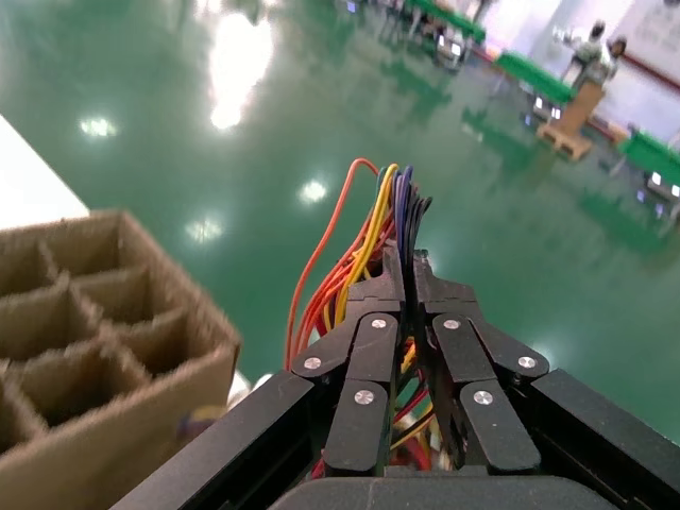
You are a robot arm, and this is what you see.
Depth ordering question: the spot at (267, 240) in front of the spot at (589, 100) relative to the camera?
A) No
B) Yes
B

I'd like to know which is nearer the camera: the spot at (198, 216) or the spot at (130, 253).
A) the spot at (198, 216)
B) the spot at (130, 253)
B

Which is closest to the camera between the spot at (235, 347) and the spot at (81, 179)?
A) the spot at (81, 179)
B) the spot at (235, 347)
B

